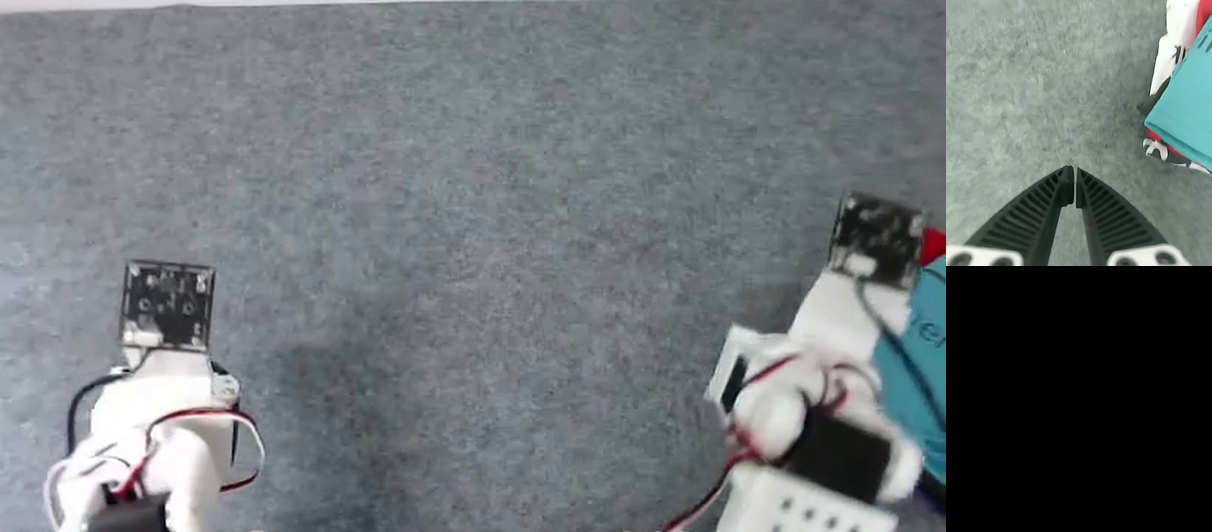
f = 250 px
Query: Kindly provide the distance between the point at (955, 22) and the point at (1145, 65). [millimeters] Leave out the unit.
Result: 201
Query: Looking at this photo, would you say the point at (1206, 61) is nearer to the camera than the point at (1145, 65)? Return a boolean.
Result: true
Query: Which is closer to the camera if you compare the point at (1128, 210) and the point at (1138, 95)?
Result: point at (1128, 210)
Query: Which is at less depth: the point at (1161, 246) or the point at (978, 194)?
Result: point at (1161, 246)
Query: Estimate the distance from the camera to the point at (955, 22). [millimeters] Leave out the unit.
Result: 264
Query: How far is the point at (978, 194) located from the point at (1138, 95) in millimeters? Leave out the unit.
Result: 181
